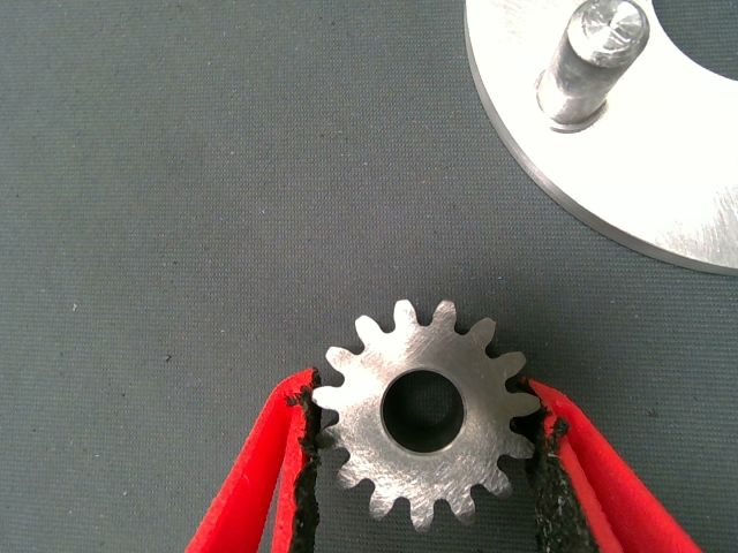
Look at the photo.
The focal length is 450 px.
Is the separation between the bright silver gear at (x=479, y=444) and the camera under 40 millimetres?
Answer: No
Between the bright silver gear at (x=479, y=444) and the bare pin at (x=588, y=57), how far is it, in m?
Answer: 0.071 metres
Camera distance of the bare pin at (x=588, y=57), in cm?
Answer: 7.7 centimetres
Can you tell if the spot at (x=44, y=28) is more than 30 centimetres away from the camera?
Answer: No
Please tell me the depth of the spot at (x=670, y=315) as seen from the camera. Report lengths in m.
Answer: 0.102 metres
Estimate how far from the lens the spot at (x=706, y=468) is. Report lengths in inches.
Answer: 3.8 inches
